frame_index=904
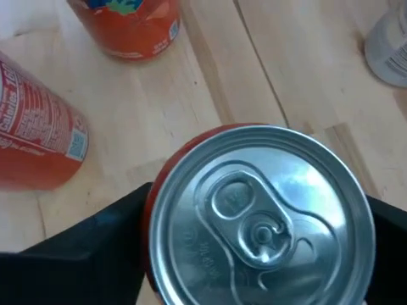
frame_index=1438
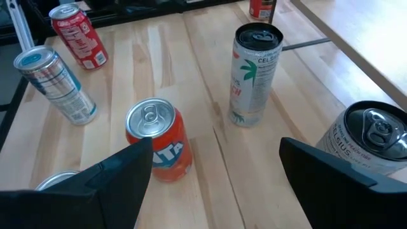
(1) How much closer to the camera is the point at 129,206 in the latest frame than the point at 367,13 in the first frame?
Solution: 13.3 cm.
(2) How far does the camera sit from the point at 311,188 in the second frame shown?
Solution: 8.1 cm.
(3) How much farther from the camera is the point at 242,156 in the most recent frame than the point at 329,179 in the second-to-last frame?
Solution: 25.0 cm.
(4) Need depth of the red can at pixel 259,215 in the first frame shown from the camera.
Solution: 6.4 cm.
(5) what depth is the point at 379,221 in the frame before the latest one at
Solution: 7.1 cm.
